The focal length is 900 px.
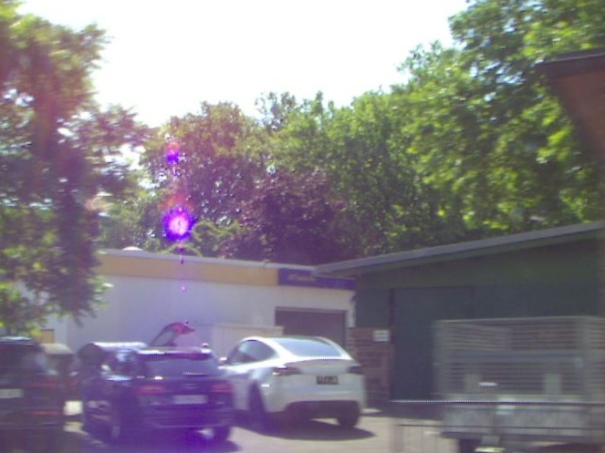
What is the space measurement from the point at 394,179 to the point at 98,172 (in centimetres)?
3322

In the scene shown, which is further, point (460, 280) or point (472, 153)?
point (472, 153)

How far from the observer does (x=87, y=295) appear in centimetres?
1561

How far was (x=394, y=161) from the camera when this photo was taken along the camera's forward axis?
46005mm

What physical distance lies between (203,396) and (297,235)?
26.5 m

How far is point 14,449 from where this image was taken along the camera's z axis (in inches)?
485

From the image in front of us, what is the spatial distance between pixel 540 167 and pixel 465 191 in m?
4.20

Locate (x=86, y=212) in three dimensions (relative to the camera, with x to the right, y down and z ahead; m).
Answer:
(-3.47, -0.23, 14.19)

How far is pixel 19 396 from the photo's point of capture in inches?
455

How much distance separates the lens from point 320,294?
34.5 m

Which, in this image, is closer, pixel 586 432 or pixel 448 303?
pixel 586 432

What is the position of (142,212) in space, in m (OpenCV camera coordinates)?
(-10.40, -0.88, 57.81)

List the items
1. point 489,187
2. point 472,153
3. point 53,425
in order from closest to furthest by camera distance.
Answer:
1. point 53,425
2. point 472,153
3. point 489,187

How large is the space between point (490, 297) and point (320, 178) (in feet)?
69.0

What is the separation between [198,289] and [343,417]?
1587 centimetres

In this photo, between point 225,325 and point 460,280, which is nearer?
point 460,280

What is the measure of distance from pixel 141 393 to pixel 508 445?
6218 mm

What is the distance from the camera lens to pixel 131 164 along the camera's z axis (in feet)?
54.9

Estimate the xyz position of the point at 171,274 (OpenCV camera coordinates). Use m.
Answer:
(-4.43, 1.54, 29.82)

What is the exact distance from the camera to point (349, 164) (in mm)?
51628

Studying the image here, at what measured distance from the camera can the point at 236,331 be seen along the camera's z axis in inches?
1138

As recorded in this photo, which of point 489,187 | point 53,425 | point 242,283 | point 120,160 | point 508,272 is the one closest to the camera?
point 53,425

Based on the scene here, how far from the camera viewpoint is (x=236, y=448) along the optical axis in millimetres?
12813
